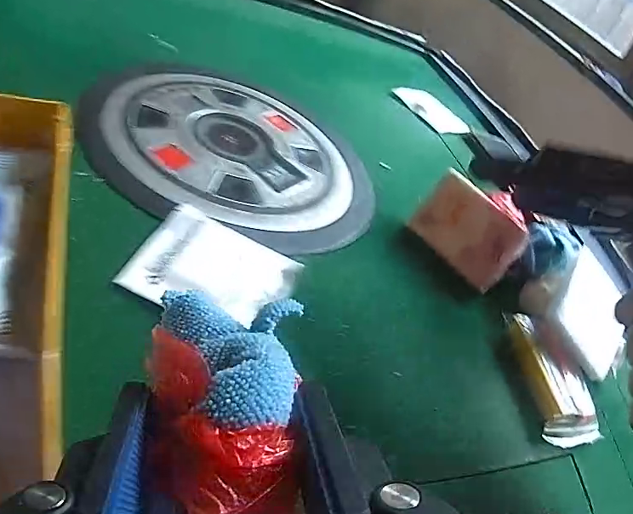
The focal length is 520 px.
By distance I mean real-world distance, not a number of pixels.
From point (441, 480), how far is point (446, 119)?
0.458 meters

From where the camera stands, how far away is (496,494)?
248mm

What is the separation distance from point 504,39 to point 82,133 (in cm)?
152.7

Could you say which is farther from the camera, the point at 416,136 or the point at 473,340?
the point at 416,136

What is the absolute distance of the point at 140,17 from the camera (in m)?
0.462

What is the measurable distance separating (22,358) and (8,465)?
0.133ft

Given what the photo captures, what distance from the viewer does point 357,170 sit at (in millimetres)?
414

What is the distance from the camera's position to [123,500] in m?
0.077

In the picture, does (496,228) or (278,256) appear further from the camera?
(496,228)

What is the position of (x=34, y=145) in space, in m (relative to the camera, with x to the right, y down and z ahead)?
(-0.147, -0.061, 0.244)

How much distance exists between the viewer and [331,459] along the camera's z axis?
0.284 feet

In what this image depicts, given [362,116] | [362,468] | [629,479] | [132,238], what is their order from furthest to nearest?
[362,116], [629,479], [132,238], [362,468]

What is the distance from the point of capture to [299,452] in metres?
0.097

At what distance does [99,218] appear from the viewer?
257 millimetres

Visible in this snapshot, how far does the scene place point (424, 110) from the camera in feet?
1.931

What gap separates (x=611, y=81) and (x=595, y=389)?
1134mm

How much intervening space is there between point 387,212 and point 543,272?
0.410ft

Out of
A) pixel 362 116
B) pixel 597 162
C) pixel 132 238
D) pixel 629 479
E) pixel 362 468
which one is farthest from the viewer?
pixel 362 116

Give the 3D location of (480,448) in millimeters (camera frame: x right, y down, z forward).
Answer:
(93, 103, 266)

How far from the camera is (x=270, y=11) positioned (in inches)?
25.08

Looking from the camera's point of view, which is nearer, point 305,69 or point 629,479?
point 629,479

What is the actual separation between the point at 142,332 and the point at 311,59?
0.431m

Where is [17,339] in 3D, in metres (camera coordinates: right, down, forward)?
(-0.109, 0.031, 0.169)
